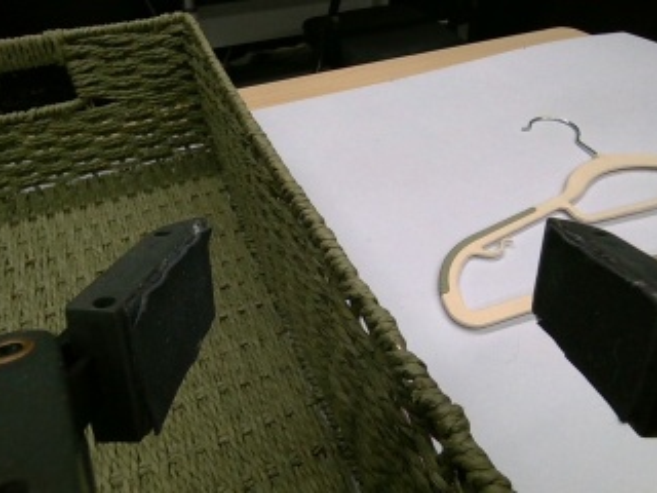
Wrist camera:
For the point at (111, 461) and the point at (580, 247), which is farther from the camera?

the point at (111, 461)

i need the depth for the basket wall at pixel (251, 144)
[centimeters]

~21.1 cm

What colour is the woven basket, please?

Olive green.

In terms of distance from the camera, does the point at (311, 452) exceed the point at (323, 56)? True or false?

false

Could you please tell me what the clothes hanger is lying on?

The clothes hanger is lying on a white sheet covering the table.

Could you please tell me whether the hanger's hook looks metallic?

Yes, it does.

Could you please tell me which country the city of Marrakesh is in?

Marrakesh is in Morocco.

